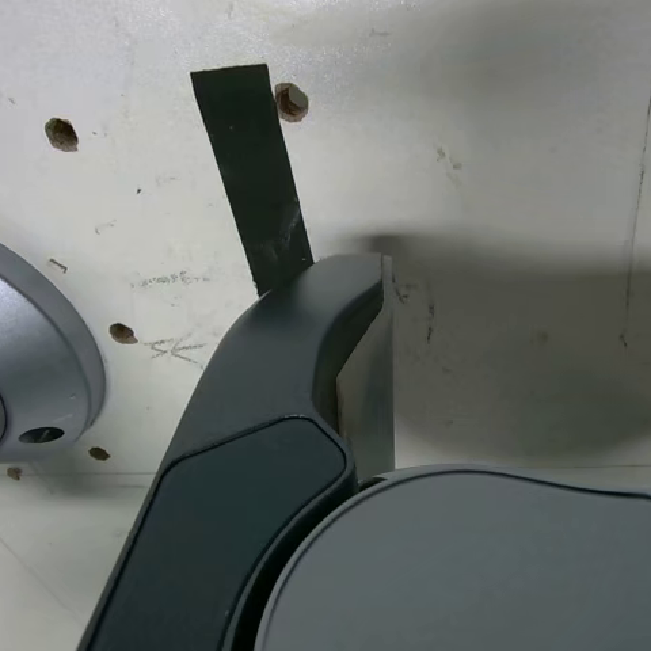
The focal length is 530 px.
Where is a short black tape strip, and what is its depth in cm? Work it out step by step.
Location: (252, 170)
Edge pixels: (224, 184), (291, 168)
Size in the image = sqrt((291 - 224)^2 + (184 - 168)^2) = 69 px
Real size ≈ 2.0 cm
Distance from the camera = focal length * real size / size in the image = 530 * 2.0 / 69 = 15.4 cm
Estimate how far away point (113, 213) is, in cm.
15.6
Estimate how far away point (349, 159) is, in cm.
14.2
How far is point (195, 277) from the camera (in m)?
0.167
